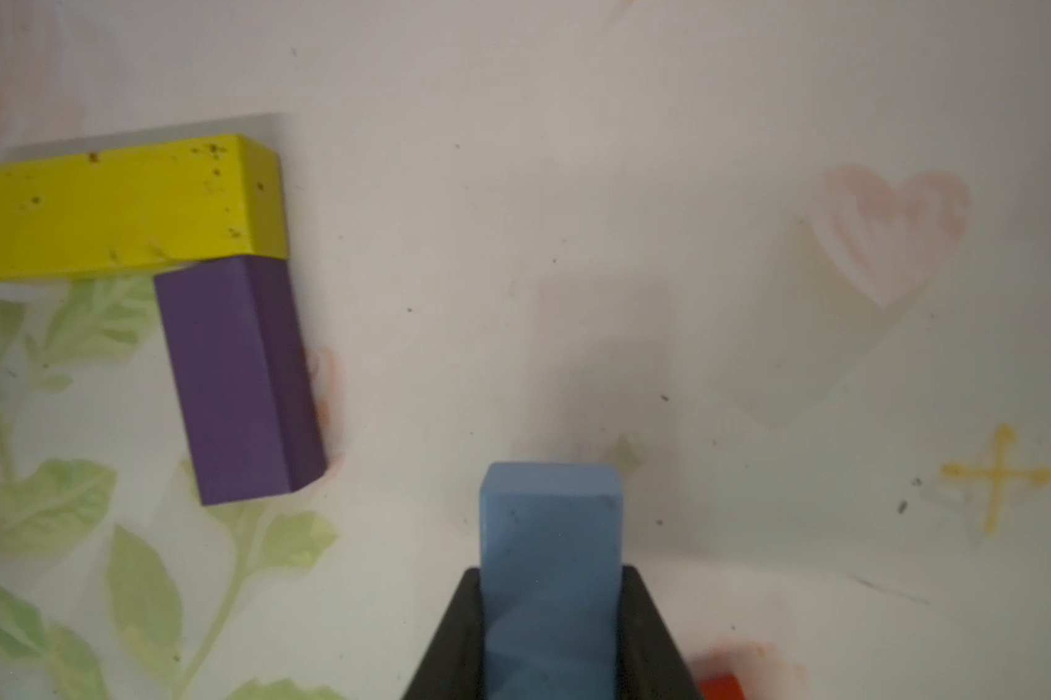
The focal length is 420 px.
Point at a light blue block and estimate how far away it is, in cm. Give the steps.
Location: (549, 505)
Opposite edges: (480, 581), (620, 581)
Apparent size = 620 - 480 = 140 px
Physical size ≈ 3.0 cm
Distance from the camera = focal length * physical size / apparent size = 420 * 3.0 / 140 = 9.0 cm
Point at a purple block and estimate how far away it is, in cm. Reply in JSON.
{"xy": [227, 302], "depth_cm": 11.1}
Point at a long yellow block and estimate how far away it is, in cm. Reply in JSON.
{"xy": [145, 209], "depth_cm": 11.1}
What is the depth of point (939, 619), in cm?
11.4
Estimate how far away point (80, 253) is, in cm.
11.4
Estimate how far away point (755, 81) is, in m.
0.106
